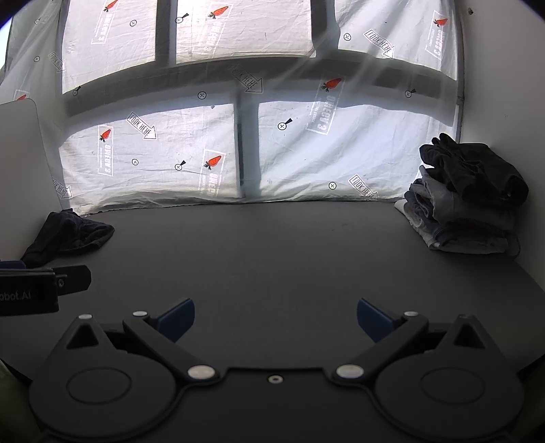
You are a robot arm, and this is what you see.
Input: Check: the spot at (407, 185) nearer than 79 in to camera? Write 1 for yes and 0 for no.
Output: 1
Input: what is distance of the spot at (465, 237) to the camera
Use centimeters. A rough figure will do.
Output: 58
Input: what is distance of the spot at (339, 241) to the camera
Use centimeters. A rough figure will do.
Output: 67
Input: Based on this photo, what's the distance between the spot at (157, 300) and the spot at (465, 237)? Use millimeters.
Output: 798
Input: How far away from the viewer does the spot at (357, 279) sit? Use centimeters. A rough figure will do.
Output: 52
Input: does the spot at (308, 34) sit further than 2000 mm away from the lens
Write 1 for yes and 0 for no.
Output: 0
